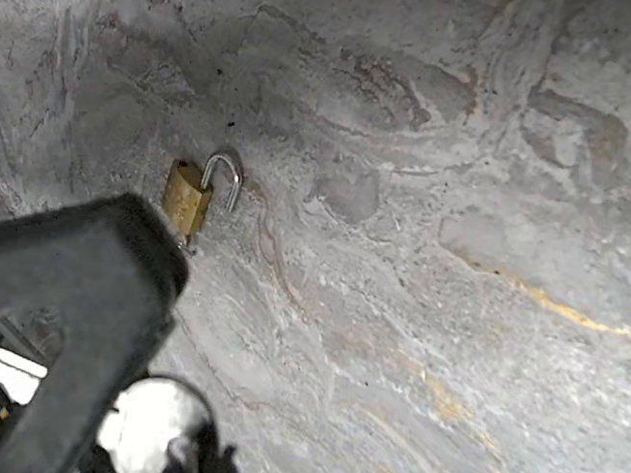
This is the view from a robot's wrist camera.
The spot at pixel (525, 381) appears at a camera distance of 20 centimeters.
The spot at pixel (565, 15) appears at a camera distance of 18 centimeters.
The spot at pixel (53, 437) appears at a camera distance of 9 centimeters.
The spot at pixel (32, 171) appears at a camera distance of 46 centimeters.
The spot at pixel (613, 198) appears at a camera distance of 18 centimeters.
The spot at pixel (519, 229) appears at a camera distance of 20 centimeters.
